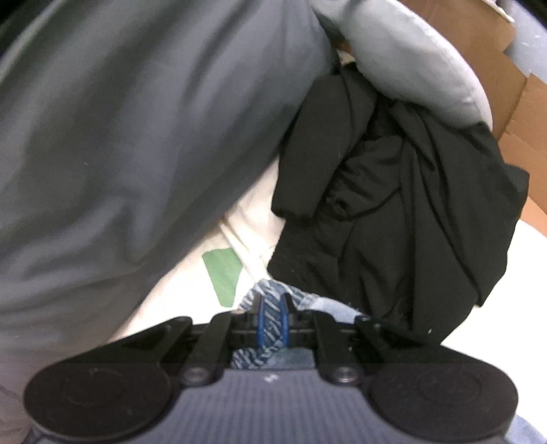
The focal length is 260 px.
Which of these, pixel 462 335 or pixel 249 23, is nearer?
pixel 249 23

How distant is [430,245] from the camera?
6.59 inches

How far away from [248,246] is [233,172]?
57mm

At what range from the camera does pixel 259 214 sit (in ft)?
0.667

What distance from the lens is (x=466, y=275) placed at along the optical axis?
162mm

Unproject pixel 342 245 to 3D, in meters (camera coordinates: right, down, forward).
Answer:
(0.048, 0.003, 0.174)

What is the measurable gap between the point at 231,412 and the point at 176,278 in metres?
0.172

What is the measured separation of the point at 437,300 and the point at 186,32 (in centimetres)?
26.5

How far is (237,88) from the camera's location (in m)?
0.149

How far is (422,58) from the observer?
4.85 inches

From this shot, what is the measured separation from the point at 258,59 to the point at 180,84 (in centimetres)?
5.4

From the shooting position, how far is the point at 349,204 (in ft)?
0.572

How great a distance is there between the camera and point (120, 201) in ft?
0.462

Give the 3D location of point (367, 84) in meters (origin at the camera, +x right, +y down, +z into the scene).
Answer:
(0.077, -0.128, 0.169)

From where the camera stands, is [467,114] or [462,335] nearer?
[467,114]

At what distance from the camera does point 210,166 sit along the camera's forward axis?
6.69 inches

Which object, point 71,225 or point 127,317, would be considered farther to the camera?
point 127,317

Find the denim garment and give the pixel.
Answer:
(270, 301)
